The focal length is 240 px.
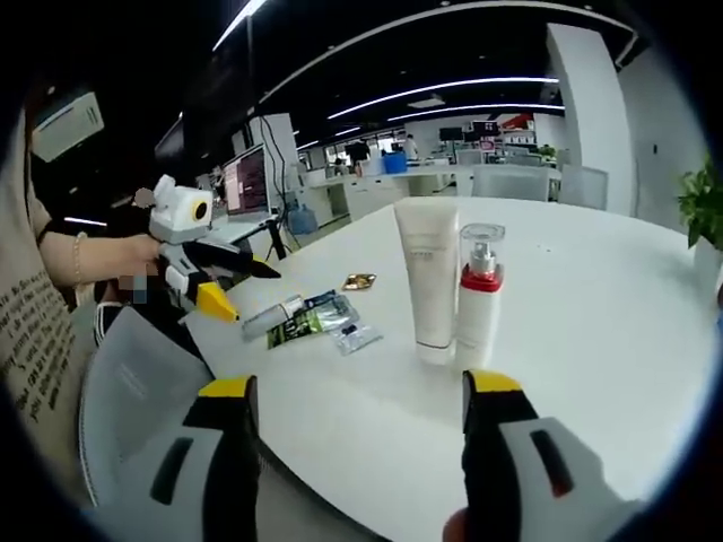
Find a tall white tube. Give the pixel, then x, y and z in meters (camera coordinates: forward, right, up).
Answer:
(433,277), at (0.212, 0.068, -0.006)

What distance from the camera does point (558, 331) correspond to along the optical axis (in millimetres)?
236

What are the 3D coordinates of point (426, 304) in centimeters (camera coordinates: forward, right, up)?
(22.8, 6.7, -3.4)

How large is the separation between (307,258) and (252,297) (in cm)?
21.5

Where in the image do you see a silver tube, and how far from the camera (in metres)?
(271, 316), 0.390 metres

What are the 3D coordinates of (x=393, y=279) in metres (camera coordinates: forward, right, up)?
(0.473, 0.069, -0.018)

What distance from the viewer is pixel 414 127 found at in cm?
500.7

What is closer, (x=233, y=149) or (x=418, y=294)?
(x=418, y=294)

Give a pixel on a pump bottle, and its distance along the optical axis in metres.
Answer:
(479,303), 0.186 metres

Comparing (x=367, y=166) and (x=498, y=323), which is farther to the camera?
(x=367, y=166)

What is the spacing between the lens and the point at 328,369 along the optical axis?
0.290 m

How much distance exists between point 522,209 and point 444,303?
79.0 cm

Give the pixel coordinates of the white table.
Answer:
(588, 339)

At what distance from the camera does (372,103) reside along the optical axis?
435.1cm

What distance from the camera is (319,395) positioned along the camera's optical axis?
0.254 metres

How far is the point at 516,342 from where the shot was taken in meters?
0.251

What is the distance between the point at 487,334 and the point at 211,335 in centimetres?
47.7

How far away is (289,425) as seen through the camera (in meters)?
0.218

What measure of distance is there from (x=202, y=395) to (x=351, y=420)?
0.186 m

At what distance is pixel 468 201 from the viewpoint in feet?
3.105

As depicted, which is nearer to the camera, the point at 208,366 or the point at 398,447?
the point at 398,447
